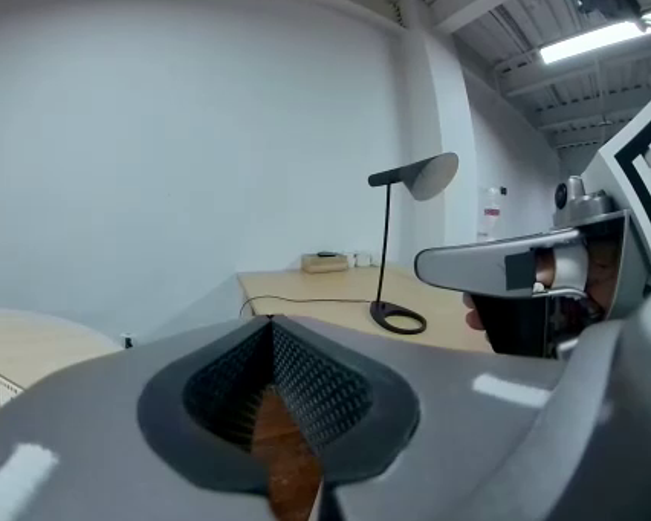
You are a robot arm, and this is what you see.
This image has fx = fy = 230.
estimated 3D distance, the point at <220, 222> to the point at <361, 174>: 0.921m.
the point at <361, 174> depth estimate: 1.434m.
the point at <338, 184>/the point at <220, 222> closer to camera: The point at <220, 222>.
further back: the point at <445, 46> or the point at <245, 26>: The point at <445, 46>.
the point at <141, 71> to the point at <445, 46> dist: 2.358m.
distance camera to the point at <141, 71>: 0.640m.
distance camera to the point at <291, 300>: 0.871m.
